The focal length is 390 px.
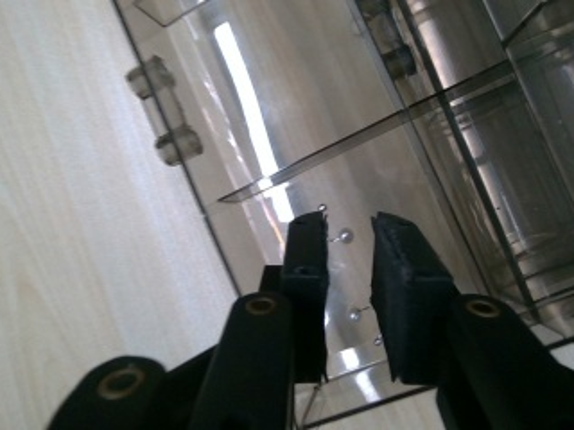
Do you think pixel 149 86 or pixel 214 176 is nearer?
pixel 149 86

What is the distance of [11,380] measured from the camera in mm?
188

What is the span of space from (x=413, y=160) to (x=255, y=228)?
73mm

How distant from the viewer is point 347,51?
0.541 feet

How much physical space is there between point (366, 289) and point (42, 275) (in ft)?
0.488

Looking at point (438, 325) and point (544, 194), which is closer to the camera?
point (438, 325)

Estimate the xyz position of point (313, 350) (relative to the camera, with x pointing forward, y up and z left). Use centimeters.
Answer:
(7.5, -2.6, -0.5)

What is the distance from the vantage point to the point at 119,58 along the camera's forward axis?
7.10 inches

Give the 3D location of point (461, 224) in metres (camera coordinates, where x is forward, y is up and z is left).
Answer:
(0.158, -0.004, -0.073)

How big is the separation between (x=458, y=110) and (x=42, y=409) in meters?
0.230

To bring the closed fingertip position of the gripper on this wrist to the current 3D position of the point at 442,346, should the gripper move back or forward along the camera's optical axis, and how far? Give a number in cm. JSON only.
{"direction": "back", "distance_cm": 4.1}

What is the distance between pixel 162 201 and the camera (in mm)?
178

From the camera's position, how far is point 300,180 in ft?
0.552

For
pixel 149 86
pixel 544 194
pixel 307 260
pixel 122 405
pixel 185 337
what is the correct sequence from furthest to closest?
pixel 185 337 → pixel 544 194 → pixel 149 86 → pixel 307 260 → pixel 122 405

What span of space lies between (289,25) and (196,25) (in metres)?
0.042

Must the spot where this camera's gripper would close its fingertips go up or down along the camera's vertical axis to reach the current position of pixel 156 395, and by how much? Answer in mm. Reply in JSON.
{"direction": "down", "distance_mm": 19}

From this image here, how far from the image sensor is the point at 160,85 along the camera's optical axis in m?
0.128

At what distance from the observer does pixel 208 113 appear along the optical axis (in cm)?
17.4

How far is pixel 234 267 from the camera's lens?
173 mm

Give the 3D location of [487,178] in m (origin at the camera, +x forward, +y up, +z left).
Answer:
(0.156, 0.015, -0.083)

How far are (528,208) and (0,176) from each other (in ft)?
0.773

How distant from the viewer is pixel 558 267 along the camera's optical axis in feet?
0.498

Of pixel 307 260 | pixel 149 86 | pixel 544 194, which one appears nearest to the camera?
pixel 307 260

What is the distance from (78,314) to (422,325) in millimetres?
167

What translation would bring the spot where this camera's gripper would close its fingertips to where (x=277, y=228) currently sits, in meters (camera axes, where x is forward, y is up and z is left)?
(0.058, 0.001, 0.020)

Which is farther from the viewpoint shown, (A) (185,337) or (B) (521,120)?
(A) (185,337)

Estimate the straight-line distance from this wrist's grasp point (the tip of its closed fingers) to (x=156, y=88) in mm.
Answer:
73
